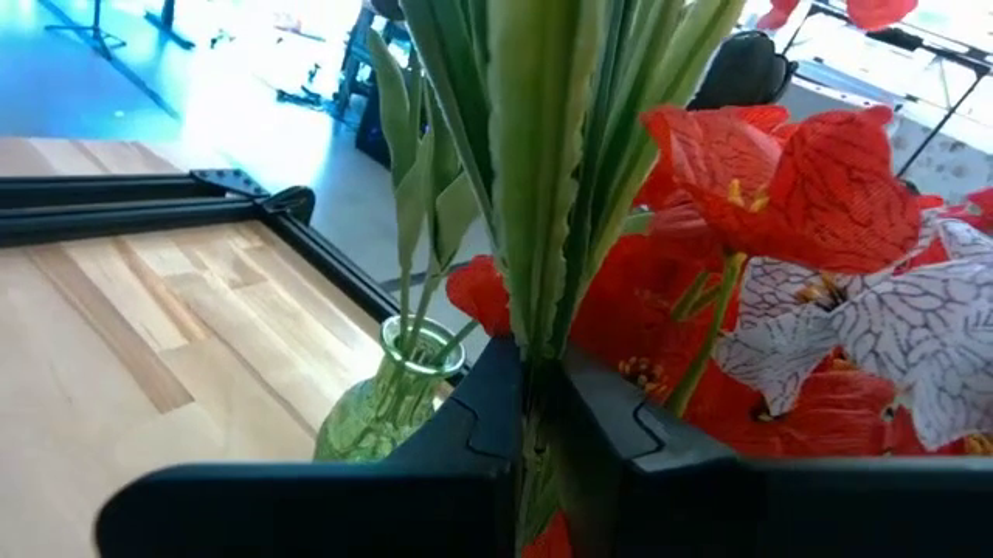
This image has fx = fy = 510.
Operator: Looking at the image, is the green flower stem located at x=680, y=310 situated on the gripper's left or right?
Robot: right
